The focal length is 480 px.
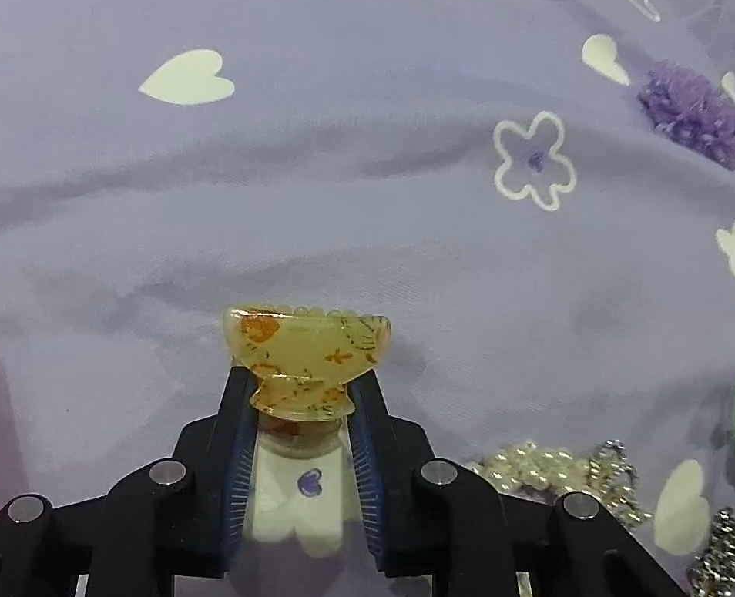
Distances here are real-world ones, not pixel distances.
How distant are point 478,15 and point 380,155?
127 mm

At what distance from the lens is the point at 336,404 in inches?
4.46

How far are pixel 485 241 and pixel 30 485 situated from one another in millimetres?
171

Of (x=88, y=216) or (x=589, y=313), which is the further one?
(x=589, y=313)

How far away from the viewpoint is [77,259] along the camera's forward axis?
0.445 feet

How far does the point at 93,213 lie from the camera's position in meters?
0.140

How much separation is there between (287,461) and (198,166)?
10.2 centimetres

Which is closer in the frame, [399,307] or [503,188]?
[399,307]

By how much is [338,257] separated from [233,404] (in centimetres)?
6.5

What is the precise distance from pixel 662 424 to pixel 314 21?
0.736ft

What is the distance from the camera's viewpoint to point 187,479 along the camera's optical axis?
0.251 feet

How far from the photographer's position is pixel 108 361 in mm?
129

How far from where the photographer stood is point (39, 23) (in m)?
0.153

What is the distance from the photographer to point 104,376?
0.417 ft

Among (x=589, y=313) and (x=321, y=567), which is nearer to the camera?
(x=321, y=567)

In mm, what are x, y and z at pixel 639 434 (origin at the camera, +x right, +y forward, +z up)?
(102, 151, -51)

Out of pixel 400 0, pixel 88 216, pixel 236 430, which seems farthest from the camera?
pixel 400 0

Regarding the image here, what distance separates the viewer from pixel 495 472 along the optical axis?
12.9 cm

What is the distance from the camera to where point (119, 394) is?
0.126m

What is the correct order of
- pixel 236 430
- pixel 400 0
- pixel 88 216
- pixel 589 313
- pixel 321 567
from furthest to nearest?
pixel 400 0, pixel 589 313, pixel 88 216, pixel 321 567, pixel 236 430

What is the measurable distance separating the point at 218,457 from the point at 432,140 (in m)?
0.137

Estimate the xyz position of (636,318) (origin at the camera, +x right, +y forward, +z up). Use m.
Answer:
(0.108, 0.168, -0.010)

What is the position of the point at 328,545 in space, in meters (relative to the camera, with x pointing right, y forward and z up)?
(-0.009, 0.122, -0.070)
